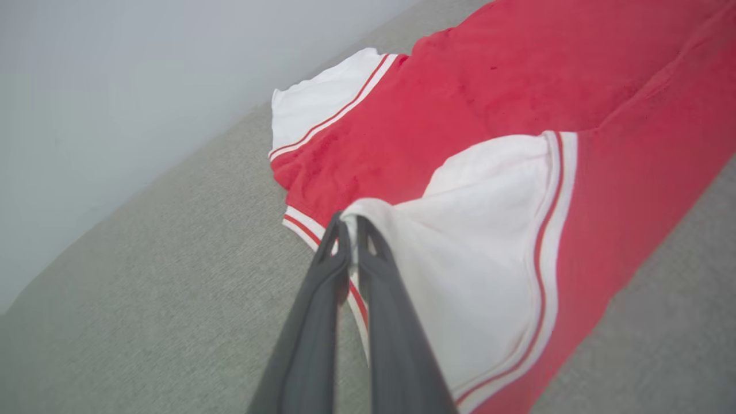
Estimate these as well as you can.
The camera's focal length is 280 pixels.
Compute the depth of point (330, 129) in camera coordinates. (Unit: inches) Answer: 10.4 in
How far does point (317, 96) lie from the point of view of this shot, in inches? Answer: 12.3 in
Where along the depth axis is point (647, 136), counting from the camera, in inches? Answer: 7.3 in
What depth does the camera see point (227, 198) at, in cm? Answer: 26.8 cm
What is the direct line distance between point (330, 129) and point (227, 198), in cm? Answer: 11.8 cm
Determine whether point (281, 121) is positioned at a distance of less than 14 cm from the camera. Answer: Nope
